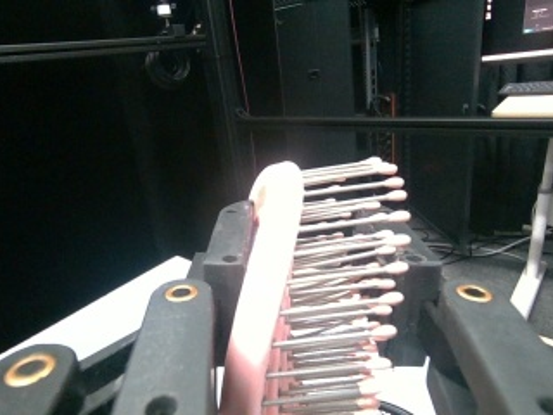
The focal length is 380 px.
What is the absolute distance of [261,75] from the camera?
1.308m

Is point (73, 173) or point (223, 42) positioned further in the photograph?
point (223, 42)

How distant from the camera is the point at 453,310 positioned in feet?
0.229

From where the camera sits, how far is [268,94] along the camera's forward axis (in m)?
1.326

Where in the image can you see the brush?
[287, 286]

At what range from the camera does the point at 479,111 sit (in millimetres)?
1335

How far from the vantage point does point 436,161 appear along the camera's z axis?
5.419 feet

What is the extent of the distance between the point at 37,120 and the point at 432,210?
1585 mm

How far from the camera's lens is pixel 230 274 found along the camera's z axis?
0.255ft

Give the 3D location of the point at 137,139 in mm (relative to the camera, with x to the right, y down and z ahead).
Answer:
(-459, -225, 1233)

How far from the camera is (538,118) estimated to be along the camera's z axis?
0.839 m

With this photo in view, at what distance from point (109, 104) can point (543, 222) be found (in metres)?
1.544

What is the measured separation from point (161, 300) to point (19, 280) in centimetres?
121.5

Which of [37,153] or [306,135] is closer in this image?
[37,153]

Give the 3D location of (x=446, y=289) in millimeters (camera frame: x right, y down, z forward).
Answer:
(34, 16, 76)

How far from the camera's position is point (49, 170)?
105.1 cm

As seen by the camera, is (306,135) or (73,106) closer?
(73,106)

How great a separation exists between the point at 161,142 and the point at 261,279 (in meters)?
1.307
